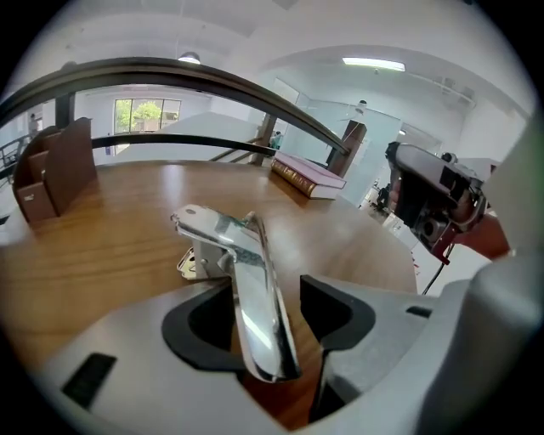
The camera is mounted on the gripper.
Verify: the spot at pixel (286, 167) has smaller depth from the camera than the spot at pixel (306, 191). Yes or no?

No.

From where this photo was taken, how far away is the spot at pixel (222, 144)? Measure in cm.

Estimated at 43.7 centimetres.

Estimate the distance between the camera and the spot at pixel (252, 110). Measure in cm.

235.0 centimetres from the camera.

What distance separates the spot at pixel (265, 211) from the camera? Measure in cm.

I'd estimate 23.0 centimetres.

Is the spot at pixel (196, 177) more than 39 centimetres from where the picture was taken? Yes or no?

No.

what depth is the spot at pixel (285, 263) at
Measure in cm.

The spot at pixel (285, 263) sits about 14.7 centimetres away.

